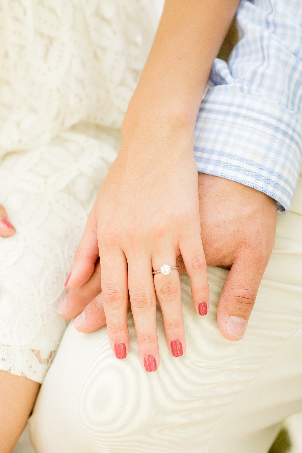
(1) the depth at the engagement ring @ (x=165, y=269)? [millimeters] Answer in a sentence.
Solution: Looking through the camera, the engagement ring @ (x=165, y=269) is about 298 millimeters away.
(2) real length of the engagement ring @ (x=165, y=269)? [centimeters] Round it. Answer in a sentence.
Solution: End to end, the engagement ring @ (x=165, y=269) spans about 2 centimeters.
